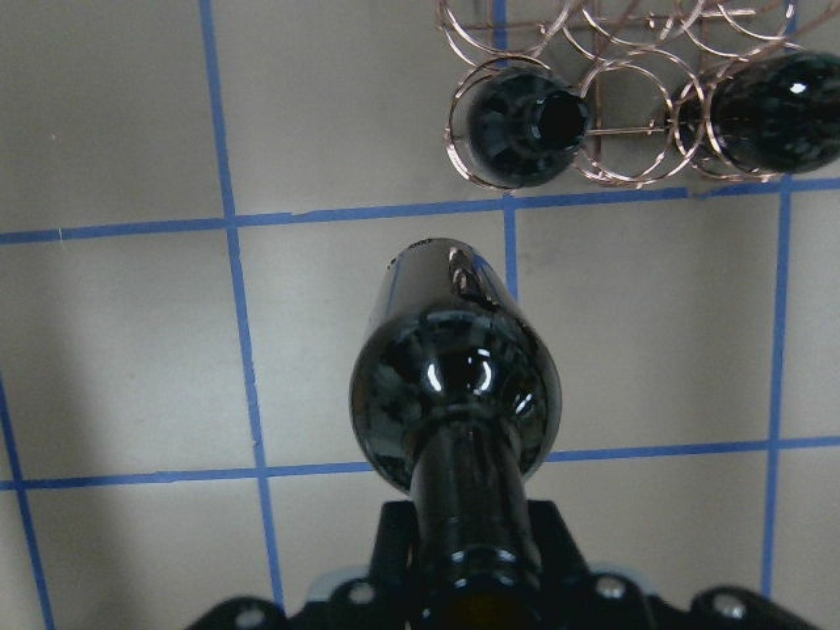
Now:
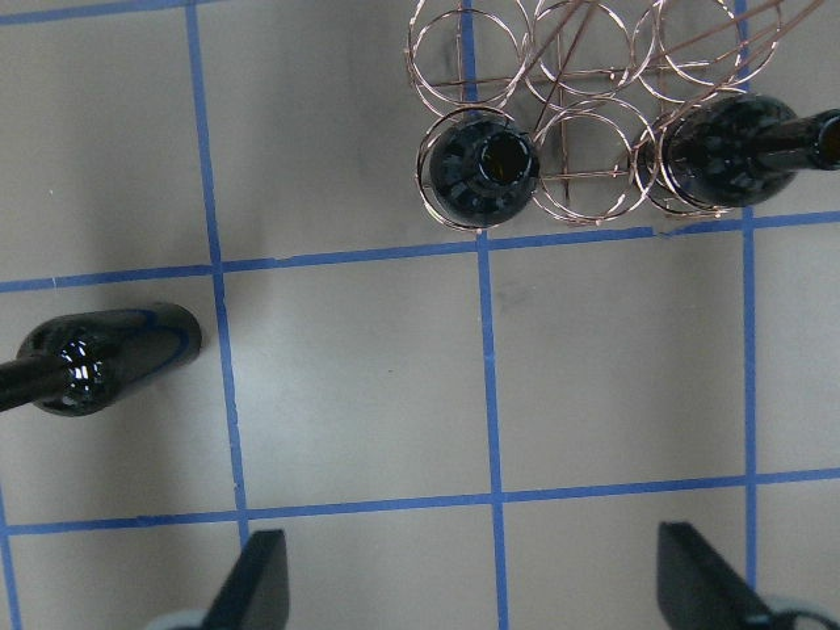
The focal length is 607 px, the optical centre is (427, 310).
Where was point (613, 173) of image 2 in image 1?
[648, 130]
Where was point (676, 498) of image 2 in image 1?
[695, 461]
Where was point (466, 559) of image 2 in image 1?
hidden
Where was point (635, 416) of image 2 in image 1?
[659, 381]
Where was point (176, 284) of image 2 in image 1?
[189, 238]
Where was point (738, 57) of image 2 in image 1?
[789, 7]
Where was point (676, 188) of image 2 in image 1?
[722, 149]
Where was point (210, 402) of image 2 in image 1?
[226, 360]
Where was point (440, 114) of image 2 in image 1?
[472, 63]
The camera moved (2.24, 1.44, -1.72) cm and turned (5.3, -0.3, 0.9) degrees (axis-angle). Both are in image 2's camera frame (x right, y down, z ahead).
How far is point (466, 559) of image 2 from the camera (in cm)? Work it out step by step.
Same point in image 1: hidden, so can't triangulate
Depth by eye ~ 58.1 cm
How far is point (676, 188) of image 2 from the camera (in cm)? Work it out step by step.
Same point in image 1: (722, 149)
Lens distortion: small
Without the rotation = (722, 149) rotated by (-5.3, 0.3, -0.9) degrees = (718, 203)
Shift in x = 718 - 676 = 42 px
Pixels from centre = 718 - 427 = 291 px
Depth = (focal length * move right - pixels from centre * move ahead) / shift = (607 * 2.24 - 291 * (-1.72)) / 42 = (1359.68 - (-500.52)) / 42 = 1860.2 / 42 = 44.3 cm
